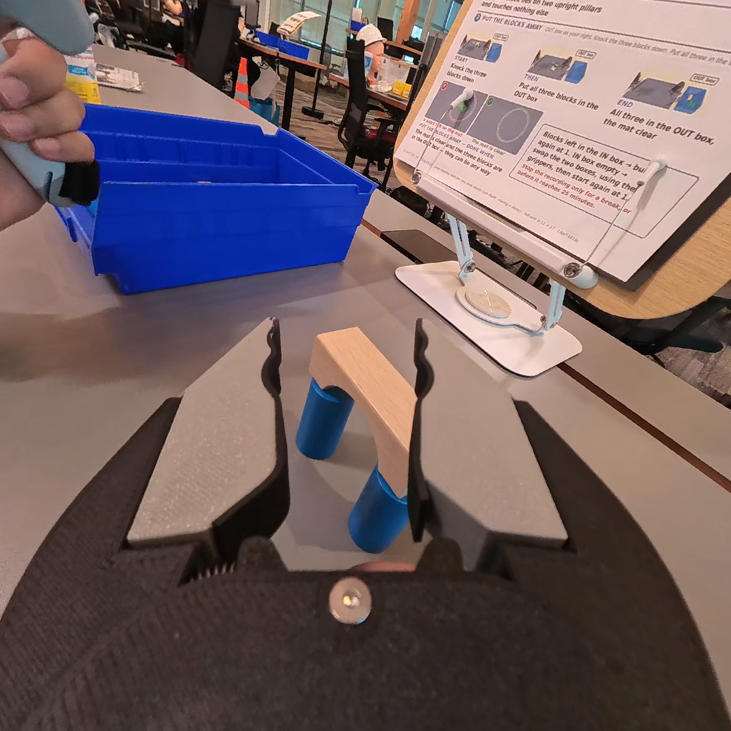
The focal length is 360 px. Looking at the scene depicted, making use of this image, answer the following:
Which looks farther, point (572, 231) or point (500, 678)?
point (572, 231)

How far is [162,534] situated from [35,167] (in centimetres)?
26.1

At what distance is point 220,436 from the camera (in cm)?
7.9

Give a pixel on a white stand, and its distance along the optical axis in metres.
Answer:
(490, 311), 0.455 metres

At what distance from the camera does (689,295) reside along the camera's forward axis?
26.2cm

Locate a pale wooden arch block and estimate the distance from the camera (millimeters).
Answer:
(365, 371), 187 millimeters

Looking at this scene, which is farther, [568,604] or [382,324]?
[382,324]

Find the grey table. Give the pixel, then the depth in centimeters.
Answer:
(107, 367), 24.8 centimeters

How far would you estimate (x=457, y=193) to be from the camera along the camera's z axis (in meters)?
0.362

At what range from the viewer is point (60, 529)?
6.0cm

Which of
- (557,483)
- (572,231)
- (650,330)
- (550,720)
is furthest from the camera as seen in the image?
(650,330)

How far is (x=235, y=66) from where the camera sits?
330.5 centimetres

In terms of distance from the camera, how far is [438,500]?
70mm

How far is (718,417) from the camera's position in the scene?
44.5 cm

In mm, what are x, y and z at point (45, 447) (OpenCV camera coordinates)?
(-184, 47, 197)

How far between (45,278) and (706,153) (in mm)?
517

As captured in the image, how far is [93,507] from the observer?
0.064m

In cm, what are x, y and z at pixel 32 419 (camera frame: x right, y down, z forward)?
(-20.2, 3.2, 20.6)

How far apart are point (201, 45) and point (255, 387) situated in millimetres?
2681

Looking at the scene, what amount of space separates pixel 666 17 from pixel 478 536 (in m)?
0.394

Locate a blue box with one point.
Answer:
(222, 205)
